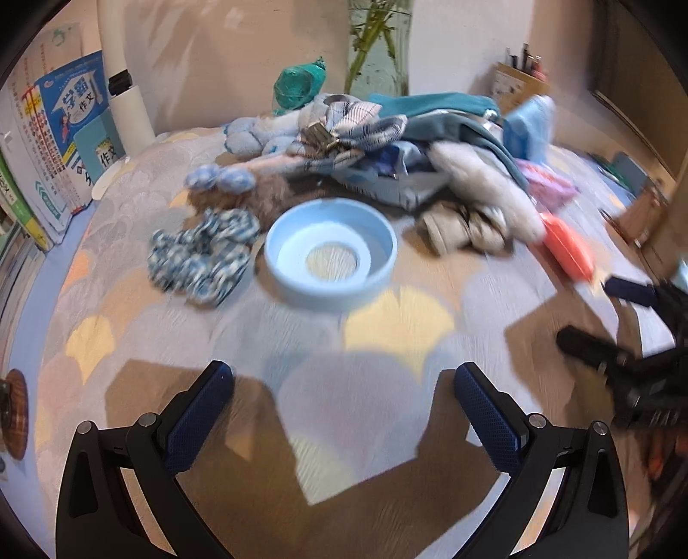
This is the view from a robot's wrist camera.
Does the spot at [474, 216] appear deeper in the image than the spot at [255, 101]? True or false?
False.
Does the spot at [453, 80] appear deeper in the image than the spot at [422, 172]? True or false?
True.
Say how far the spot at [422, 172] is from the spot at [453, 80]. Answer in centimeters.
It's about 33.4 centimeters.
